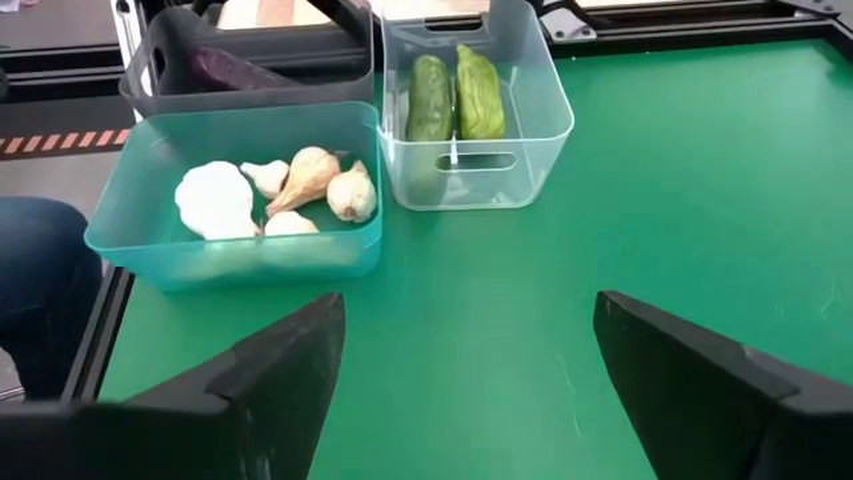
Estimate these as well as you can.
the teal garlic bin at (x=235, y=200) left or right of hand: Left
fingertip plane to the teal garlic bin at (x=235, y=200): 22.1 cm
